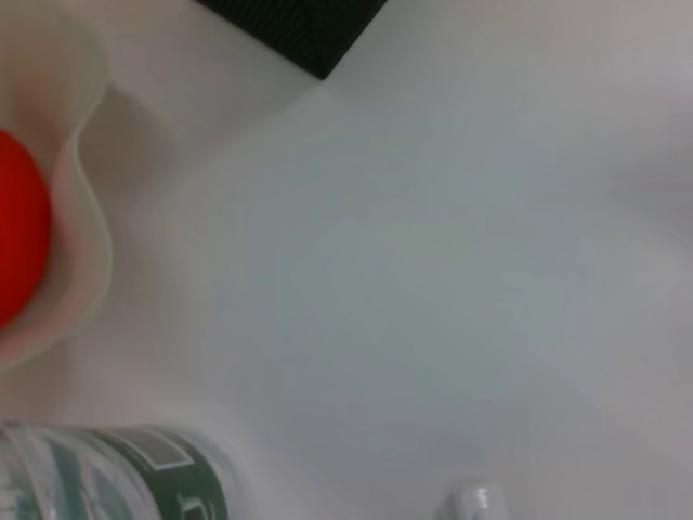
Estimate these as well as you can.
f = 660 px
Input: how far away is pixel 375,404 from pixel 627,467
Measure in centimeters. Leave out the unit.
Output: 8.2
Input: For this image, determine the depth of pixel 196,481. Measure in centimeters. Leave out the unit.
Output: 17.5
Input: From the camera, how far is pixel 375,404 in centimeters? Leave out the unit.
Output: 22.2
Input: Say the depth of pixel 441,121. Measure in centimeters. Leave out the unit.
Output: 24.7
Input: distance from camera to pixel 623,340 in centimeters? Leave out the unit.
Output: 22.1
